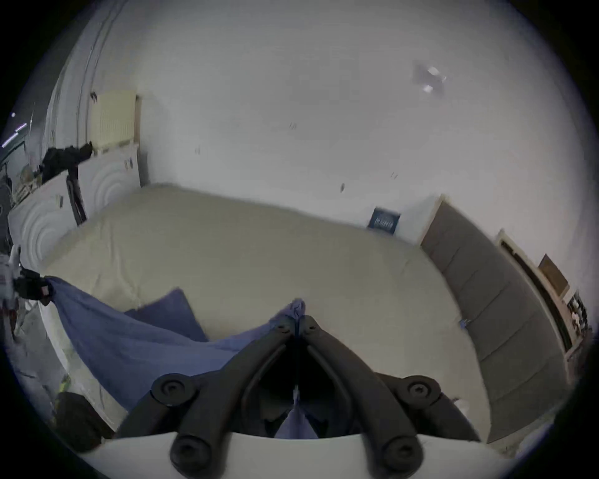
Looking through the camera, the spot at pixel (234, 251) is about 696 mm away.
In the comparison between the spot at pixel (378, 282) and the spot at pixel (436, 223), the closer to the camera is the spot at pixel (378, 282).
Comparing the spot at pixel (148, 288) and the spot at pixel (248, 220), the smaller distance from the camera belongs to the spot at pixel (148, 288).
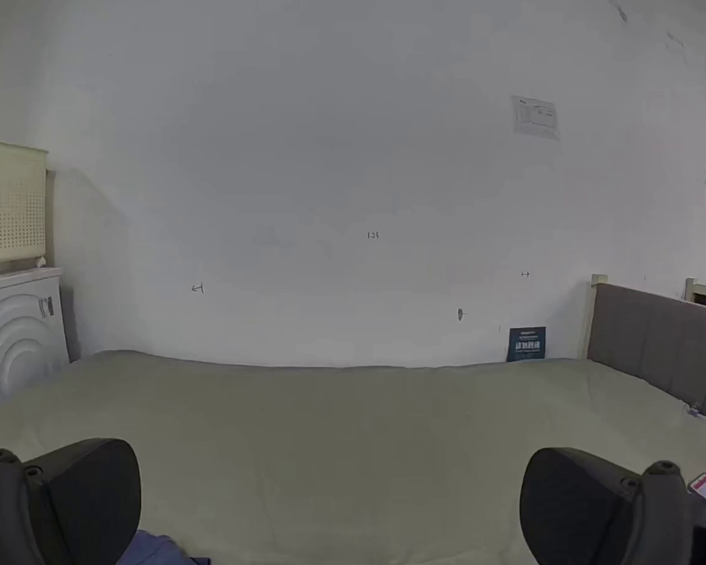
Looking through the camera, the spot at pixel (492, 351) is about 1282 mm away.
